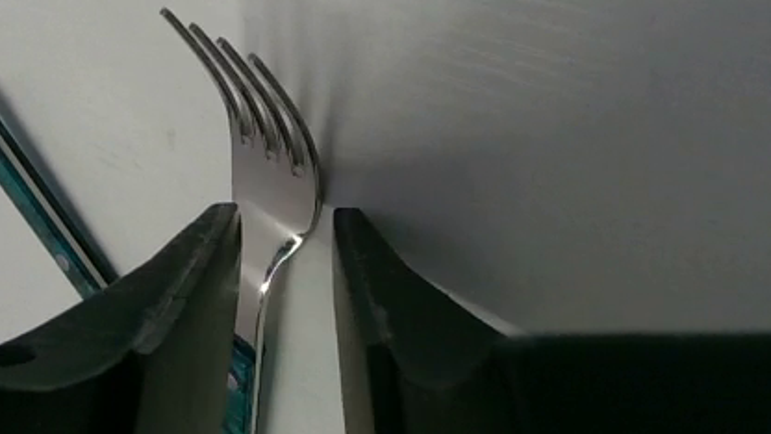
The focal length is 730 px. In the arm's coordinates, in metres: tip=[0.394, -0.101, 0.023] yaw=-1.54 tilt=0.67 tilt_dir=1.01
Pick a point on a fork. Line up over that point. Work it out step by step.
Fork: at (275, 158)
Spot straight below the gripper: (306, 204)
Error right in the image ≈ -0.009 m
Error up in the image ≈ 0.008 m
Image right, in the arm's axes = (cos(yaw), sin(yaw)) = (cos(-1.54), sin(-1.54)) = (0.031, -1.000)
Image up, in the arm's axes = (-sin(yaw), cos(yaw)) = (1.000, 0.031)
Move = error right · image right + error up · image up = -0.009 · (0.031, -1.000) + 0.008 · (1.000, 0.031) = (0.008, 0.009) m
New position = tip + move = (0.394, -0.101) + (0.008, 0.009) = (0.402, -0.092) m
Distance to move = √(0.008² + 0.009²) = 0.012 m
Lined up before the move (within 0.02 m)? 0.012 < 0.02, so yes
